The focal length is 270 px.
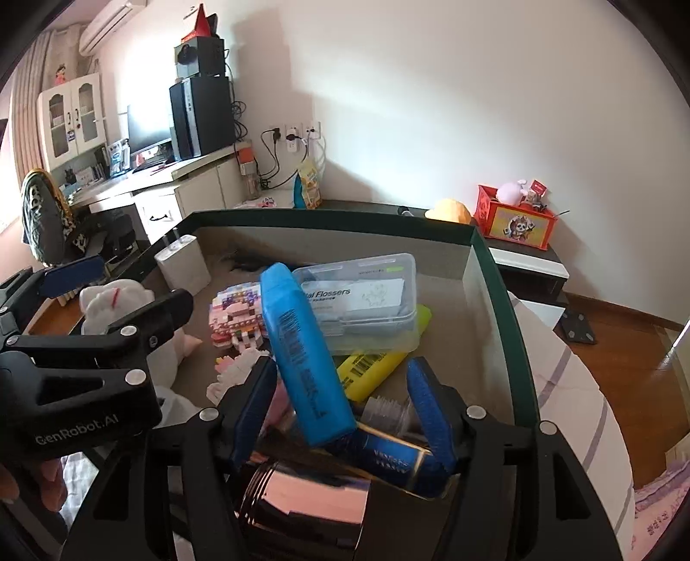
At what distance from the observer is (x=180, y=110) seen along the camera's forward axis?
73.0cm

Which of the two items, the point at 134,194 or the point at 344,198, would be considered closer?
the point at 134,194

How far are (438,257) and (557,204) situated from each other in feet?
4.06

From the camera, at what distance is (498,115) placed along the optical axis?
76.8 cm

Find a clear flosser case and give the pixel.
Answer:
[362, 302]

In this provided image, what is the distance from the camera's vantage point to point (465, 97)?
76.8 cm

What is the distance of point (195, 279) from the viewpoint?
8.47 inches

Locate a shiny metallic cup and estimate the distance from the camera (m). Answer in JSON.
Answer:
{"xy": [302, 496], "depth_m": 0.072}

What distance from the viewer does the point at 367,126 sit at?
0.97 meters

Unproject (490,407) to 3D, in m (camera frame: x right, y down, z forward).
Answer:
(0.079, 0.059, 0.115)

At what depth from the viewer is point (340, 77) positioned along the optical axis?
84.3 cm

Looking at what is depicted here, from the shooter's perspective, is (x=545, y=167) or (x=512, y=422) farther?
(x=545, y=167)

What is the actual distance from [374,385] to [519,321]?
0.14m

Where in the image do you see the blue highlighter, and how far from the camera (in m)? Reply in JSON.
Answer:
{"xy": [302, 354], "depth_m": 0.109}

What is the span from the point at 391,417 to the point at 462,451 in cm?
5.2

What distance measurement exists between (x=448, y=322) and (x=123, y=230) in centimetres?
180.6

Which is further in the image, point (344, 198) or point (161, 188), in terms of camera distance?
point (344, 198)

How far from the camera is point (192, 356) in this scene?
0.17 m

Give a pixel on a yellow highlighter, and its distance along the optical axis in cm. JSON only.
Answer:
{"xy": [380, 363], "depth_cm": 14.7}

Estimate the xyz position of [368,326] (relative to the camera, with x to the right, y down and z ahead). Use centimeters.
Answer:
(1.5, 1.6, 13.8)

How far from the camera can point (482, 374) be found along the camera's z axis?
0.14m
